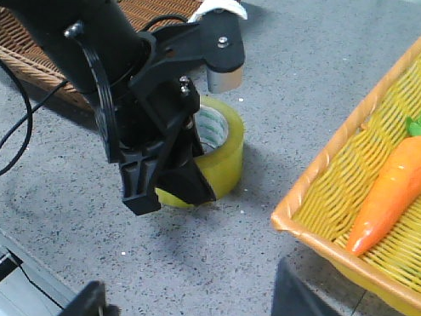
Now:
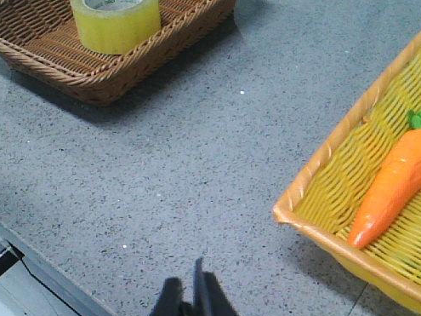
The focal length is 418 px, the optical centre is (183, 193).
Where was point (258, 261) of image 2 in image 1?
[257, 268]
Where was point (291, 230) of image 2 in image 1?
[289, 237]
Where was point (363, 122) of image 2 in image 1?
[361, 129]
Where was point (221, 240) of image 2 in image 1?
[220, 247]
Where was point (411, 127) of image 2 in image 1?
[409, 134]
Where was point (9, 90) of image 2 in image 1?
[9, 97]
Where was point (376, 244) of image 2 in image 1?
[374, 250]
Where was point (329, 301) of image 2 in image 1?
hidden
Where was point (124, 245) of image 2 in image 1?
[123, 252]
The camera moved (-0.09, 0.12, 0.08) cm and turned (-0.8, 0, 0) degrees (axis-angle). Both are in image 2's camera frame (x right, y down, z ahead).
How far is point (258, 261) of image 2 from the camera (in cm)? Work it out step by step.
In image 1: (257, 268)
Lens distortion: small
Without the rotation = (257, 268) rotated by (0.8, 0, 0) degrees = (257, 262)
Disparity in x = 257 − 258 = -1 px, too small to triangulate
Estimated depth ≈ 34.5 cm
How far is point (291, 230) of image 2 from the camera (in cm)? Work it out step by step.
In image 1: (289, 237)
Lens distortion: small
Without the rotation = (289, 237) rotated by (0.8, 0, 0) degrees = (289, 231)
Disparity in x = 289 − 291 = -2 px, too small to triangulate
Estimated depth ≈ 36.3 cm
